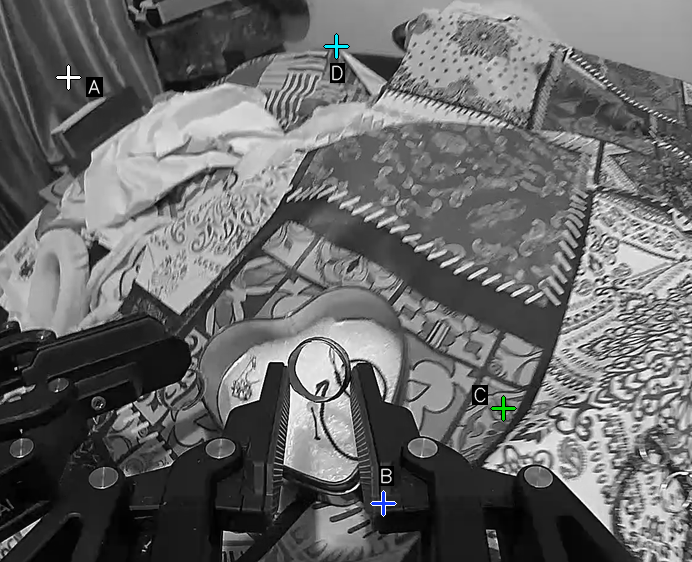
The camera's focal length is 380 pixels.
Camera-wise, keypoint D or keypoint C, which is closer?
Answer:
keypoint C
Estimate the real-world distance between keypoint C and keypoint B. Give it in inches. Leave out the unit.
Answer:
5.0
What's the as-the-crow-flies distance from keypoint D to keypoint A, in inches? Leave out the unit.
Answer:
47.3
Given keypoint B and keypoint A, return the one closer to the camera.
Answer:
keypoint B
